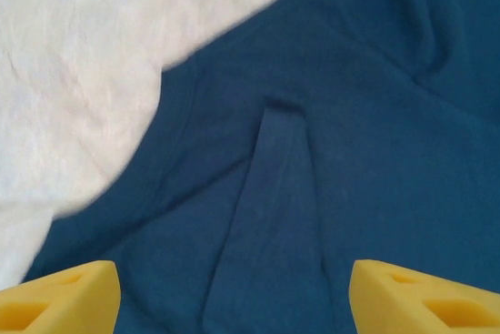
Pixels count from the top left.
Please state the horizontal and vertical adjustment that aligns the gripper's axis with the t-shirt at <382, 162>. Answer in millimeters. Shift 112 millimeters right and 55 millimeters down.
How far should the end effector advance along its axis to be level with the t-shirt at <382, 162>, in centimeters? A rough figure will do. The t-shirt at <382, 162> is 16 centimeters ahead.
